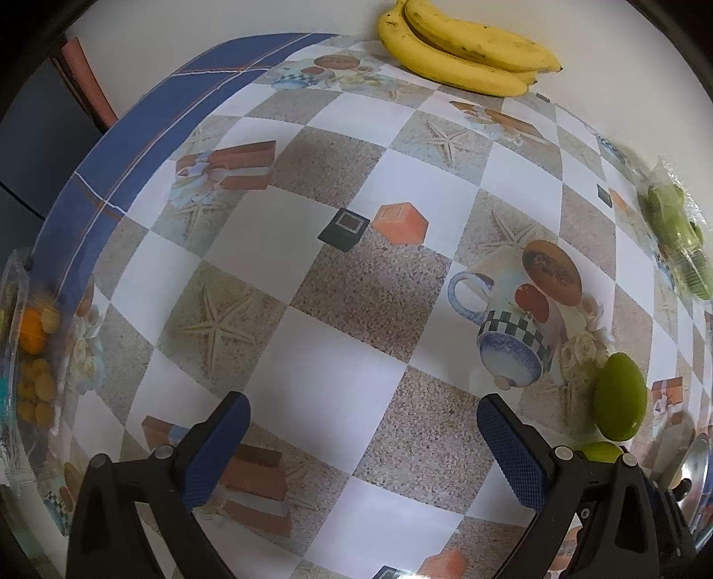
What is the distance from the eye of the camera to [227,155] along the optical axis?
165 millimetres

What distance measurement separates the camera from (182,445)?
6.6cm

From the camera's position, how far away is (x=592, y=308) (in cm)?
13.9

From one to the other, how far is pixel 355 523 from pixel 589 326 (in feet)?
0.609

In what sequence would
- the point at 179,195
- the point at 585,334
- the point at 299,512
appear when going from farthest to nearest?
1. the point at 179,195
2. the point at 585,334
3. the point at 299,512

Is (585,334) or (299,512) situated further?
(585,334)

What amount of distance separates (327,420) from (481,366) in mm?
82

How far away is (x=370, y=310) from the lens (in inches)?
5.40

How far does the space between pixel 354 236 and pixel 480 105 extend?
201mm

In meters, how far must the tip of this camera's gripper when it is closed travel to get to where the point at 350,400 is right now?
0.009

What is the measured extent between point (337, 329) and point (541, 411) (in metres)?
0.124

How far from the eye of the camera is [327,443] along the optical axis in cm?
12.1

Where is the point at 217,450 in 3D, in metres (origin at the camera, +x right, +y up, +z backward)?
(-0.049, -0.047, -0.076)

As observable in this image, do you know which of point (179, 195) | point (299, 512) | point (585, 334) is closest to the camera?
point (299, 512)

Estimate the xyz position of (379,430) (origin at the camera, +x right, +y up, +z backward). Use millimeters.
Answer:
(9, -56, -123)

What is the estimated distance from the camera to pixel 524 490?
64mm

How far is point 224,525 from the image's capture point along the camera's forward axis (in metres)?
0.105

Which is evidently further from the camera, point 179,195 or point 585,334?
point 179,195

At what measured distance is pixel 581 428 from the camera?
0.393ft

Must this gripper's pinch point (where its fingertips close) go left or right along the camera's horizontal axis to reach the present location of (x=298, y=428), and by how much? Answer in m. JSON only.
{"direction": "left", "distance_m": 0.030}

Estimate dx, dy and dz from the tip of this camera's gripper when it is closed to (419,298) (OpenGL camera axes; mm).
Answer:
(30, 43, -8)

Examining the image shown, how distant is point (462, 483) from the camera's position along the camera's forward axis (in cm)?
11.5

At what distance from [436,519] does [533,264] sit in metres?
0.158

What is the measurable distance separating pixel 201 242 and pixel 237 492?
0.148 metres

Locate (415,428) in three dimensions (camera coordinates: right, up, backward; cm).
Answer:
(2.7, -5.6, -12.3)

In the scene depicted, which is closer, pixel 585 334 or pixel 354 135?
pixel 585 334

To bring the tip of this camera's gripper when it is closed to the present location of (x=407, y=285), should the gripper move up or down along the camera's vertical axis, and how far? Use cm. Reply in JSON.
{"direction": "up", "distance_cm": 4.9}
